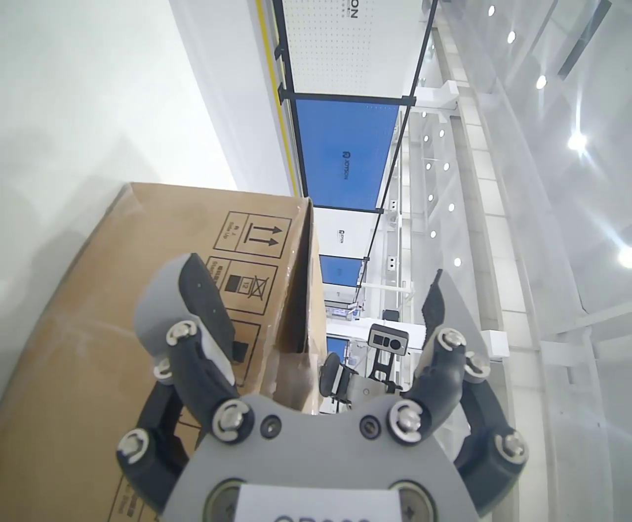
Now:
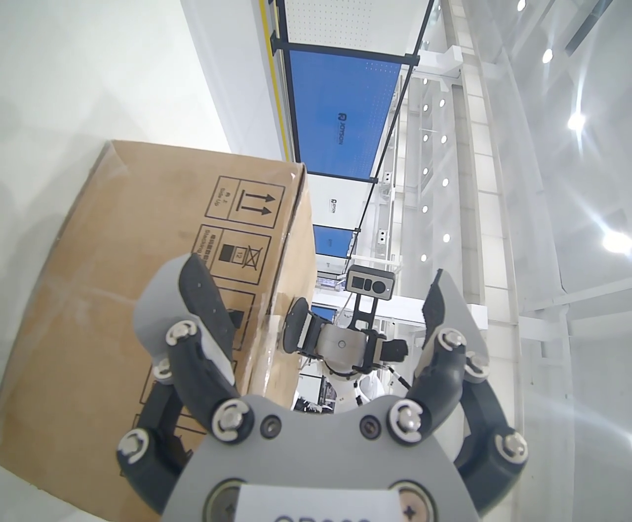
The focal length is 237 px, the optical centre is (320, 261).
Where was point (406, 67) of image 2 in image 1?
[404, 105]
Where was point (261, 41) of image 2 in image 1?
[269, 93]
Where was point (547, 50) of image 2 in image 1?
[541, 77]
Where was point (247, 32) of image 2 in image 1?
[256, 87]
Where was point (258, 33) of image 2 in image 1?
[267, 86]
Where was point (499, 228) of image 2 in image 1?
[510, 250]
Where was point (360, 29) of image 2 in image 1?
[359, 77]
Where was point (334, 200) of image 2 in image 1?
[341, 231]
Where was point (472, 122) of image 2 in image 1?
[472, 149]
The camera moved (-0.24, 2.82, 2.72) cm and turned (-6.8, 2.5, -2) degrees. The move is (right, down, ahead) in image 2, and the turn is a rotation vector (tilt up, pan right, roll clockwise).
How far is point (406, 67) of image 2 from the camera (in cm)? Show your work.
Same point in image 1: (404, 105)
Lens distortion: too large to triangulate
Depth ≈ 184.2 cm
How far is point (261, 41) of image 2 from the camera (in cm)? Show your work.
Same point in image 1: (269, 93)
Lens distortion: too large to triangulate
Depth ≈ 165.6 cm
